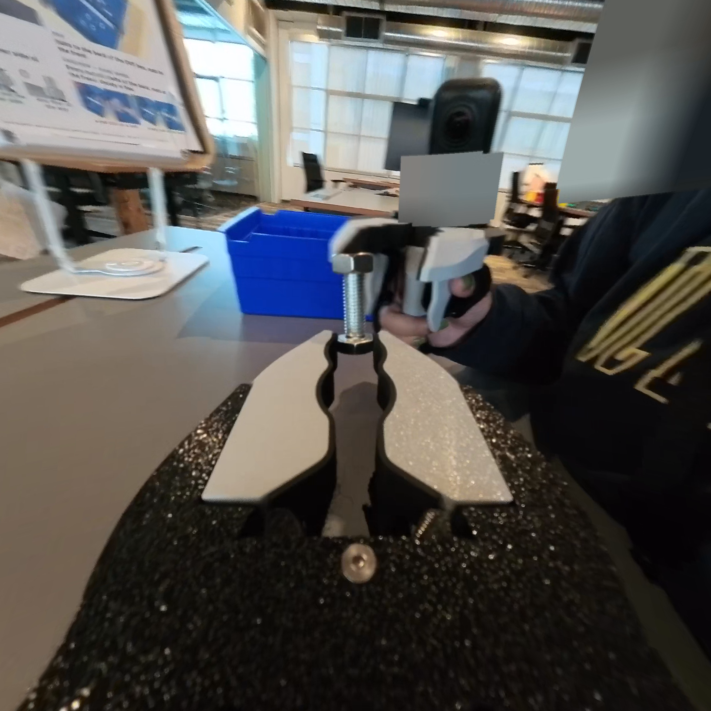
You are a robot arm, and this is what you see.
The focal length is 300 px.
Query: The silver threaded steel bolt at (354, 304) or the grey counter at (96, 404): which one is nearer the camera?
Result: silver threaded steel bolt
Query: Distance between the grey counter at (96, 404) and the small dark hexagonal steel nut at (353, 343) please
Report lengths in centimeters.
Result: 22.9
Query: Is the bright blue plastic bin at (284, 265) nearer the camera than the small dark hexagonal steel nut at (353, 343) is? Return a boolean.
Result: False
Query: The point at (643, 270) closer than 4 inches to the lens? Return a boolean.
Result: False
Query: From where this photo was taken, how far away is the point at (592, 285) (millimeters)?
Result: 299
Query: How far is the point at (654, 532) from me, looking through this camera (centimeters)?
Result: 16.8
